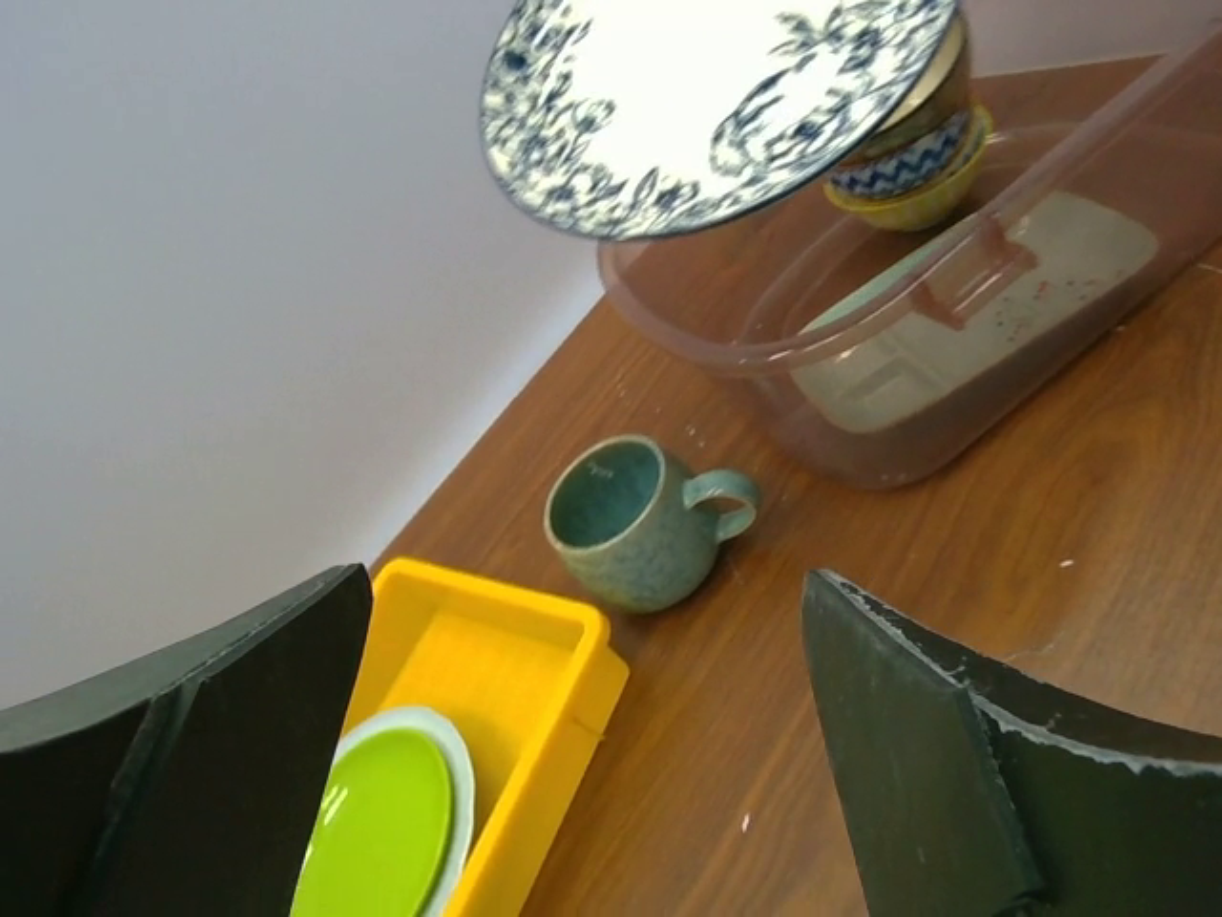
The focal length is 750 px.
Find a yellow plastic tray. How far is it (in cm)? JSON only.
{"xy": [506, 660], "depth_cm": 54.9}
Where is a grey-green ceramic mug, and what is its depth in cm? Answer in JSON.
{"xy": [652, 516], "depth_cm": 44.3}
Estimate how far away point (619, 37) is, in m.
0.357
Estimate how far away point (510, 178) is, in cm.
33.6
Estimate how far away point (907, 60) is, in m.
0.275
